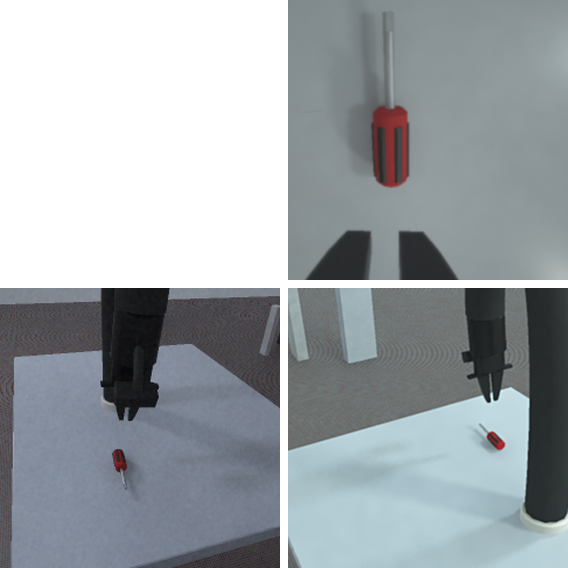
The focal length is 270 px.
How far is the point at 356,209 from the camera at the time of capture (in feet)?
0.66

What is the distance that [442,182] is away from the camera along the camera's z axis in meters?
0.21

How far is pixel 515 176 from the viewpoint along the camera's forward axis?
22.2cm

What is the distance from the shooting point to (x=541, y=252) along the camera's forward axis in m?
0.26

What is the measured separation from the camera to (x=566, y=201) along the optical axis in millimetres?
241

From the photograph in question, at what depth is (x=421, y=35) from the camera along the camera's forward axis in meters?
0.17
